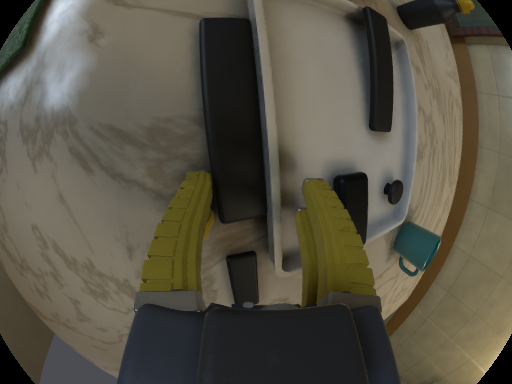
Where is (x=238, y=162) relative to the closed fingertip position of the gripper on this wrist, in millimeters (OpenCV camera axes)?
(-14, -29, -14)

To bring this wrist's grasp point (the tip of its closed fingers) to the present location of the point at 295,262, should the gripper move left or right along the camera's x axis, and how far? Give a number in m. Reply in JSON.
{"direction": "right", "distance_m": 0.042}

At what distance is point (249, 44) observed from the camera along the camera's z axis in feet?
0.344

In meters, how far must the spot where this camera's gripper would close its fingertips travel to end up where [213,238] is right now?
0.059

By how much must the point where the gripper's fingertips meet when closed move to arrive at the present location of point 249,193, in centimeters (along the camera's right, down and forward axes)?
(-0.6, -0.5, -0.4)

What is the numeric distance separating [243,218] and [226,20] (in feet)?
0.557

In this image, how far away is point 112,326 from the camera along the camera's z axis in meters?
0.162

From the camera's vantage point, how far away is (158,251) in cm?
6.5

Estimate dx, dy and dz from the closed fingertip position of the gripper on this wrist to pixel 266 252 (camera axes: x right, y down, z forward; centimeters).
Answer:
(1.1, 6.0, 3.8)

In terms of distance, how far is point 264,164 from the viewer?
142 millimetres

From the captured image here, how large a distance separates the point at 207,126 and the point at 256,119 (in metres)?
0.037

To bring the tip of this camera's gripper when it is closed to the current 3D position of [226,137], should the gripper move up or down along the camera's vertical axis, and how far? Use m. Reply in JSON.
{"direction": "up", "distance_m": 0.046}

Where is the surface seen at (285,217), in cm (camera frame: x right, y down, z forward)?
(2.9, 2.5, 16.9)

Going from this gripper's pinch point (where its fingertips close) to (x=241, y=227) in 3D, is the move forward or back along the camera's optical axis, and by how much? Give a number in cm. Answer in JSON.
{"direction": "forward", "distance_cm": 2.0}

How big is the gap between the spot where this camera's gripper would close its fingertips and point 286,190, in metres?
0.031

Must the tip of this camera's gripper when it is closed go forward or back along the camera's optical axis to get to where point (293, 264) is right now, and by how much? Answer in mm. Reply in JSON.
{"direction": "forward", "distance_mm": 29}

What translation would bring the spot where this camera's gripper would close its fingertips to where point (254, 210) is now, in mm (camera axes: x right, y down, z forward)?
(-2, 10, 2)

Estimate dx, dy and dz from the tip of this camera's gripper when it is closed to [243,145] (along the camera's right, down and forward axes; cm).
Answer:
(-1.0, -4.1, -1.7)

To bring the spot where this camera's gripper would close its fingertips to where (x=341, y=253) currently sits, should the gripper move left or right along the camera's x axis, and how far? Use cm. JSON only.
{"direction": "right", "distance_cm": 4.0}
